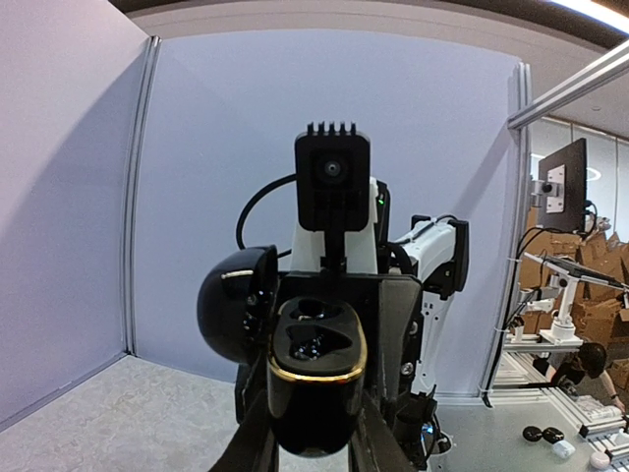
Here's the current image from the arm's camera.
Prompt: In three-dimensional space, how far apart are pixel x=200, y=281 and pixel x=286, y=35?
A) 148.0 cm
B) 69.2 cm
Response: B) 69.2 cm

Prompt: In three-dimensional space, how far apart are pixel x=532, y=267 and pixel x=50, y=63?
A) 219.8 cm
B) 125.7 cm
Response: B) 125.7 cm

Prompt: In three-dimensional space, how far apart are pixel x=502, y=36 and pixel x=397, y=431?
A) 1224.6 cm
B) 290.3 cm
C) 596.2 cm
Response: B) 290.3 cm

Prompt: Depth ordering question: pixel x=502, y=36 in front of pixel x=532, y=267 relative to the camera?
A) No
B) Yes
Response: A) No

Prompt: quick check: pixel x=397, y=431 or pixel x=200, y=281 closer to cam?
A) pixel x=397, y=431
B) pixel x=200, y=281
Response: A) pixel x=397, y=431

